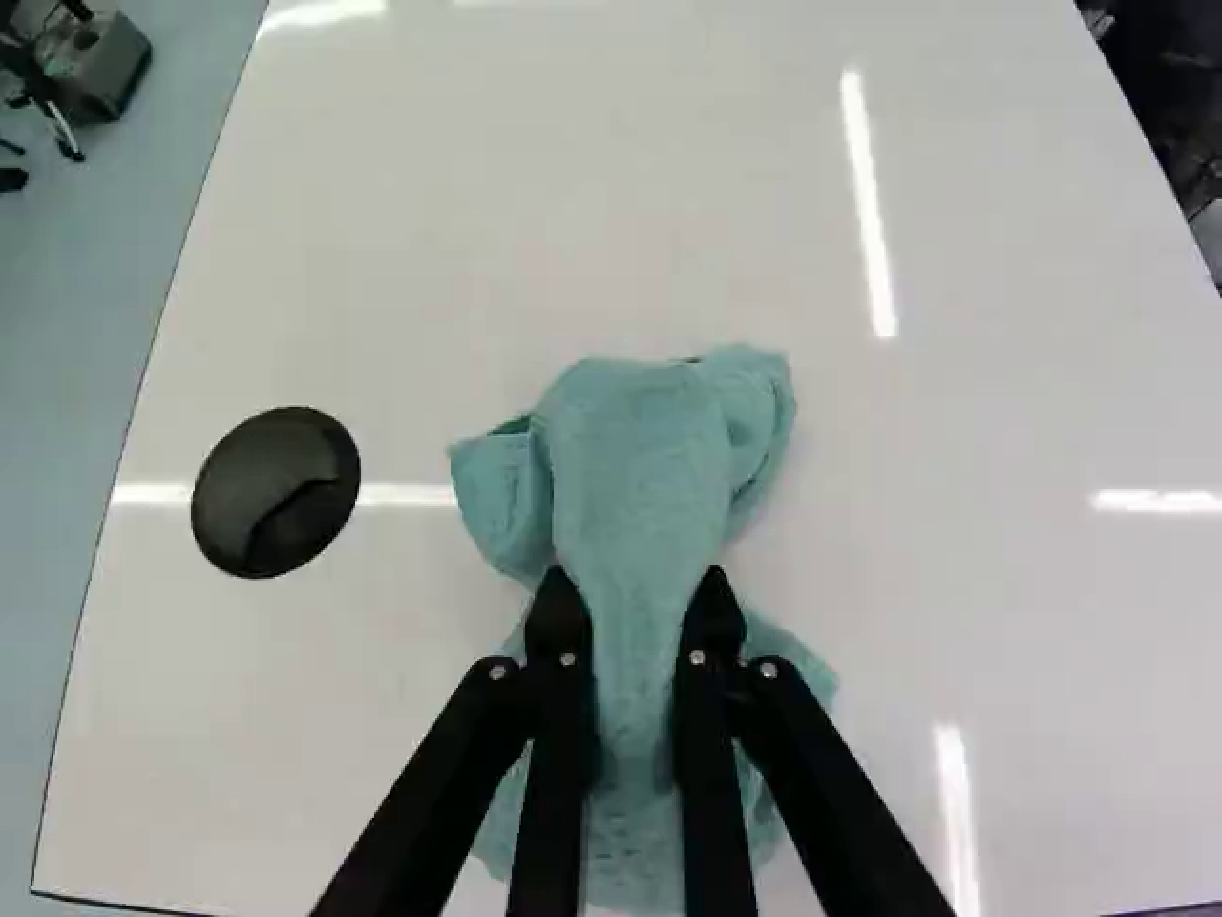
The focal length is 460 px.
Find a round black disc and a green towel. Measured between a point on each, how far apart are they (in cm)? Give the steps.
Round black disc: pixel (275, 490), depth ~ 22.9 cm
Green towel: pixel (648, 449), depth ~ 13.5 cm
Offset in the image plane ~ 18.5 cm
Depth offset = 22.9 - 13.5 = 9.4 cm
Total distance = sqrt(offset in the image plane**2 + depth offset**2) = sqrt(18.5**2 + 9.4**2) = 20.8 cm
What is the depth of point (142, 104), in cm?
146.0
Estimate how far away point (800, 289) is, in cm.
24.4
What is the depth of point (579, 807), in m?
0.095
